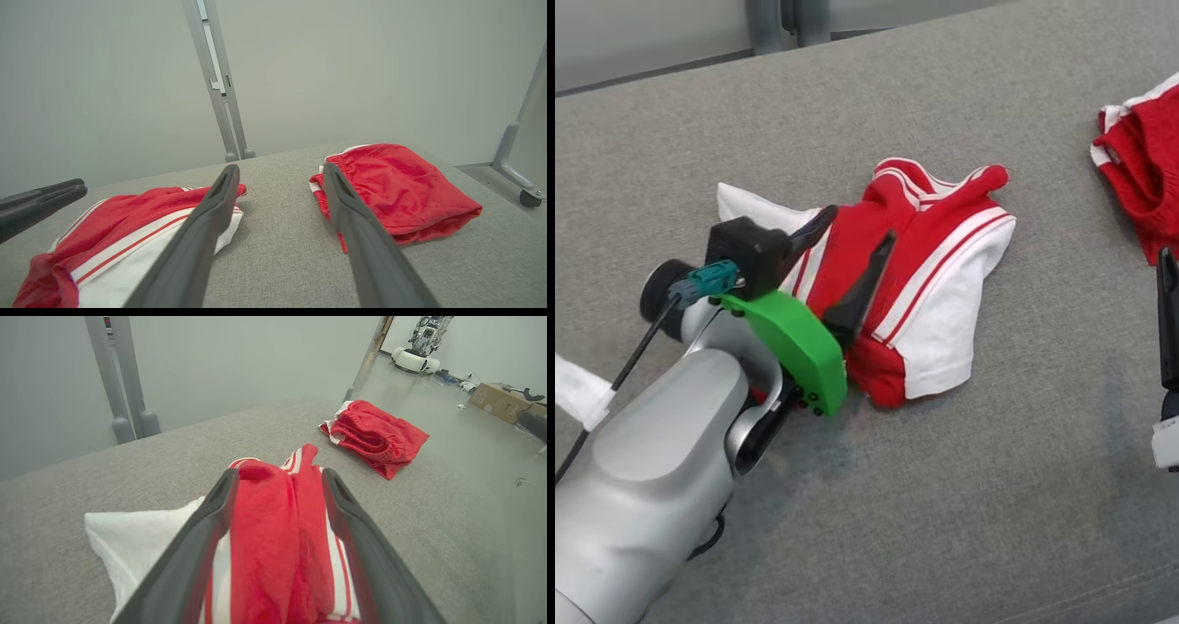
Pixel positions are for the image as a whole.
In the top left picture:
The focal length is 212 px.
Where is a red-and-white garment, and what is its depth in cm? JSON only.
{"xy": [128, 231], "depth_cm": 20.4}
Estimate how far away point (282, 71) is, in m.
0.666
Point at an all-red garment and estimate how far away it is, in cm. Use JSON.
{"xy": [384, 192], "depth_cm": 24.2}
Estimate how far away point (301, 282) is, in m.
0.207
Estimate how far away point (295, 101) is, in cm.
71.4
